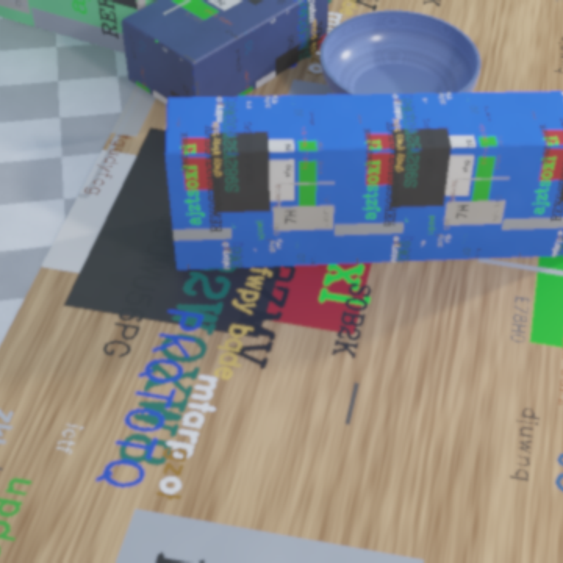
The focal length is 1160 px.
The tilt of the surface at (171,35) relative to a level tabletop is 0°.
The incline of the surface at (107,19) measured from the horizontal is 90°.
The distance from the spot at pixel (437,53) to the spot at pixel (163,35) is 0.15 m.
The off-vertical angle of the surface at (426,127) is 90°.
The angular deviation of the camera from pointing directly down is 43°.
